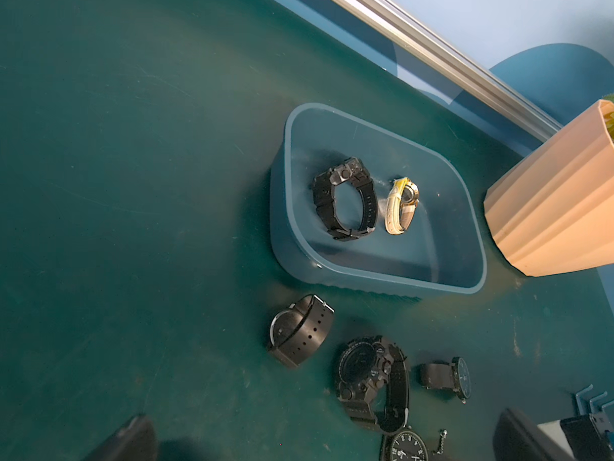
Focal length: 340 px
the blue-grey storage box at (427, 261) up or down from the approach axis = down
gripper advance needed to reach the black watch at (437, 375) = 165 mm
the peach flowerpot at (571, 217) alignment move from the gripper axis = right by 302 mm / down by 104 mm
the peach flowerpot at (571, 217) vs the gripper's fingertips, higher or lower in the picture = higher
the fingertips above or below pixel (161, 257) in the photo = below
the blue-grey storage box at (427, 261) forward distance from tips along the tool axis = 273 mm
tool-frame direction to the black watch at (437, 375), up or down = down
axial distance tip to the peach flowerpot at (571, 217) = 307 mm
